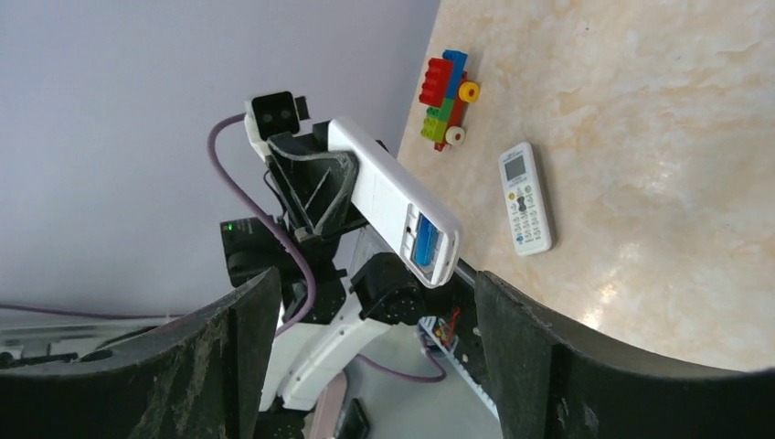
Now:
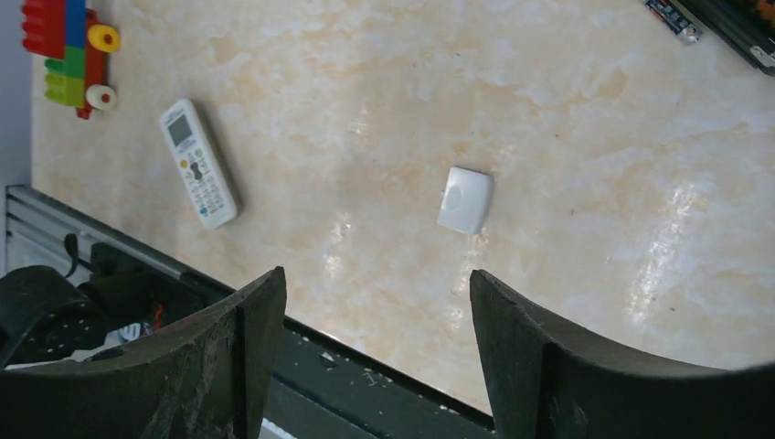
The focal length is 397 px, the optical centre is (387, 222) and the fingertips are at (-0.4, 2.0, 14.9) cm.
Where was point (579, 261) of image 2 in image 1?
out of view
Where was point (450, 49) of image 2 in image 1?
out of view
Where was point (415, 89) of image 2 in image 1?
out of view
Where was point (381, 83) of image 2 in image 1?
[756, 142]
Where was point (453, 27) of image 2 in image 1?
out of view
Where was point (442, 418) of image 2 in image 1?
out of view
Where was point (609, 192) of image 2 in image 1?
out of view
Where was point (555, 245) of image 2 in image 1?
out of view
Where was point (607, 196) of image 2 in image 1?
out of view
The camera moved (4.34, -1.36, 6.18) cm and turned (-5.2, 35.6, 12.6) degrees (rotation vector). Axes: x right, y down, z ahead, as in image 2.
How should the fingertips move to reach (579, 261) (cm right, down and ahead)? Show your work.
Match in image 1: out of view, so can't triangulate
Depth by eye: about 29.2 cm
Right of the camera = (x - centre x) * depth / focal length = (579 - 387) * 29.2 / 397 = 14.1 cm
Down from the camera = (y - centre y) * depth / focal length = (261 - 222) * 29.2 / 397 = 2.9 cm
From the fingertips = (right, down, depth) - fingertips = (14.1, 2.9, 29.2) - (-0.4, 2.0, 14.9) = (14.5, 0.9, 14.3) cm
Between the fingers? no
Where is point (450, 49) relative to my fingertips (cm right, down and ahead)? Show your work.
Match in image 1: out of view, so can't triangulate
Depth by eye: about 30.6 cm
Right of the camera = (x - centre x) * depth / focal length = (450 - 387) * 30.6 / 397 = 4.9 cm
Down from the camera = (y - centre y) * depth / focal length = (49 - 222) * 30.6 / 397 = -13.3 cm
From the fingertips = (right, down, depth) - fingertips = (4.9, -13.3, 30.6) - (-0.4, 2.0, 14.9) = (5.3, -15.3, 15.7) cm
Between the fingers? no
